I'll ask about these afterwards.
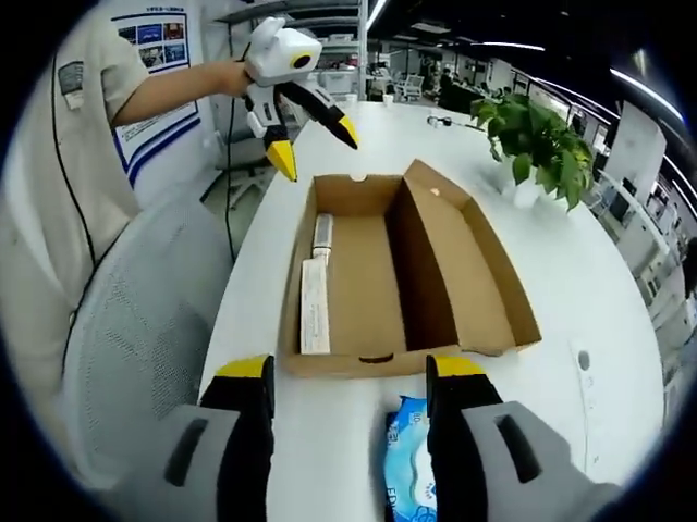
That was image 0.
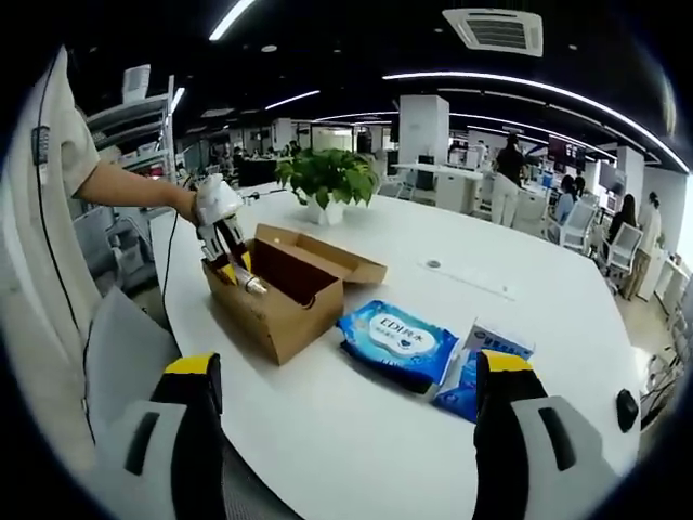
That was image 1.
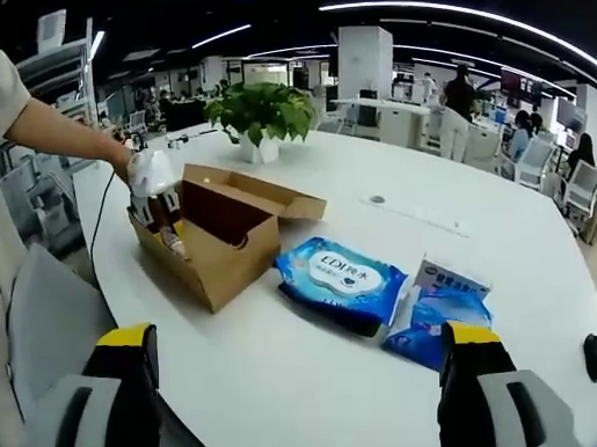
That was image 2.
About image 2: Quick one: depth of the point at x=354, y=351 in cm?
27 centimeters
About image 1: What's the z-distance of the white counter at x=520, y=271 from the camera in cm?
55 centimeters
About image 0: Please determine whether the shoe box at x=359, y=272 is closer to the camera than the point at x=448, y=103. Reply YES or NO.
YES
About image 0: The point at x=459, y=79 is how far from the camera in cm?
413 centimeters
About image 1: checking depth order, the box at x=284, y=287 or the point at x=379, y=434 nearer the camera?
The point at x=379, y=434
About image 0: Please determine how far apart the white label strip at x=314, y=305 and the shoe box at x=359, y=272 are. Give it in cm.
12 centimeters
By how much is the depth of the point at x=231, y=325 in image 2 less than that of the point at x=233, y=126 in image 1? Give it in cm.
476 centimeters
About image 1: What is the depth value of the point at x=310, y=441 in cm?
21 centimeters
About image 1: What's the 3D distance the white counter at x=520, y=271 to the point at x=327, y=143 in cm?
609 centimeters
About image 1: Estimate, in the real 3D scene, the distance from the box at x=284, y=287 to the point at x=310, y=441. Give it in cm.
34 centimeters
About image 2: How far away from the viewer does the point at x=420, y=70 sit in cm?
478 centimeters
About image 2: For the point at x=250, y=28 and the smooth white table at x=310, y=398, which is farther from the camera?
The point at x=250, y=28
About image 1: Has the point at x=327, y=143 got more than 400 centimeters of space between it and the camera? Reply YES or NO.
YES
